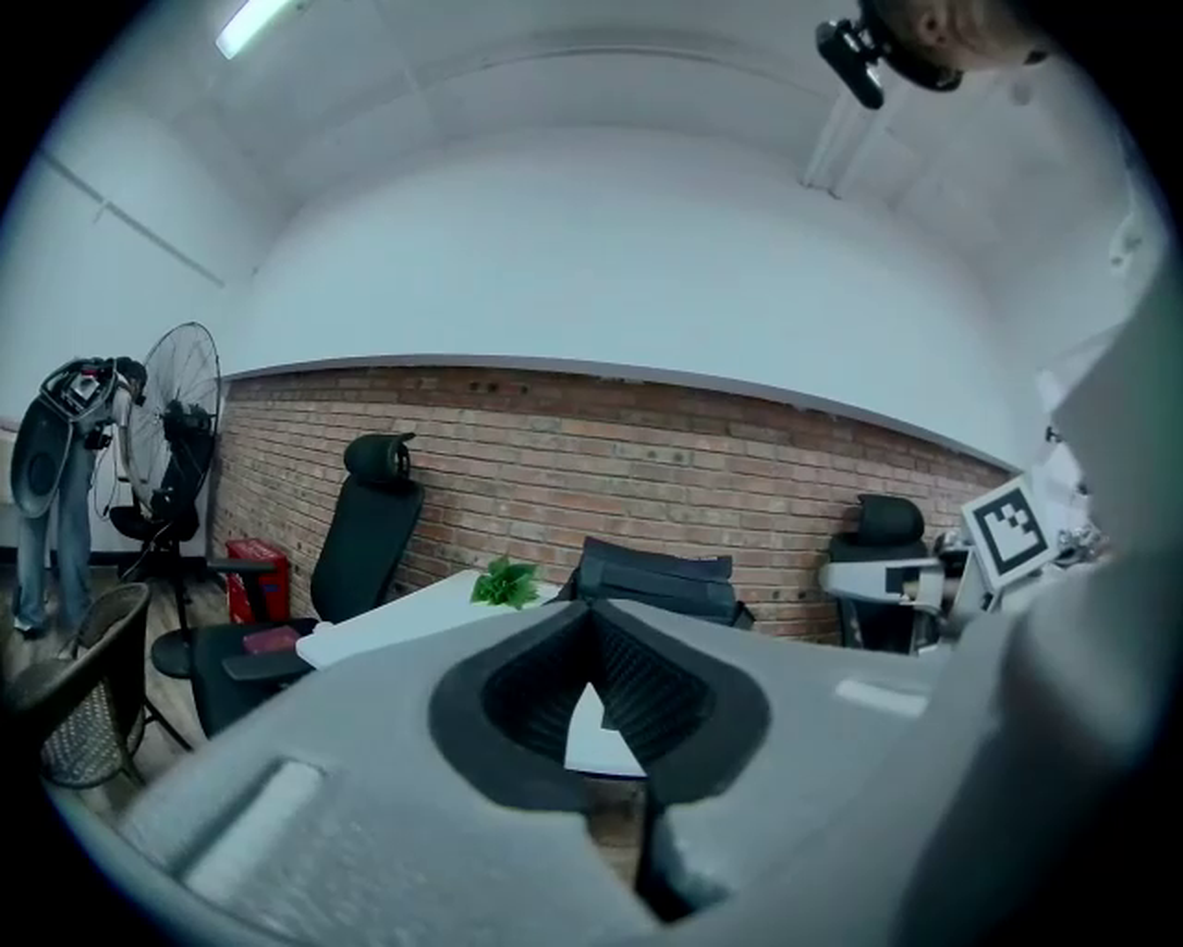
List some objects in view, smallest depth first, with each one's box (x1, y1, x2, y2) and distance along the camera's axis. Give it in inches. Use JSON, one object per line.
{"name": "black bag", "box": [555, 538, 754, 629], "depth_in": 17.8}
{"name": "green leafy plant", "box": [471, 557, 540, 610], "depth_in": 24.9}

